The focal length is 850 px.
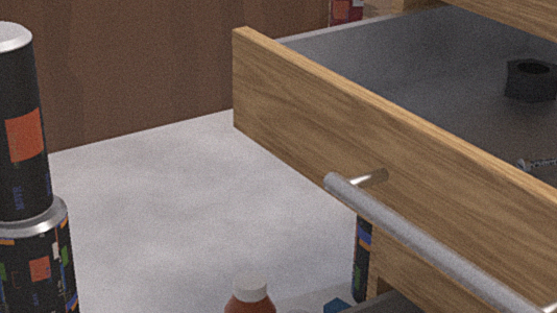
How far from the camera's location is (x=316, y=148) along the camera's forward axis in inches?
20.96

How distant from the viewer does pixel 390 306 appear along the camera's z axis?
0.795 metres

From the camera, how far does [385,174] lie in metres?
0.476

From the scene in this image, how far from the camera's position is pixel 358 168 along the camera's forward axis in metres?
0.500

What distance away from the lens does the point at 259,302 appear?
74.6 cm

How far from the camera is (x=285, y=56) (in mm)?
538

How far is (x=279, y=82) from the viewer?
550 mm

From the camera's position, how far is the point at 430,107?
0.649 meters

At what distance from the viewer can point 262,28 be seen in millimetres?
1312
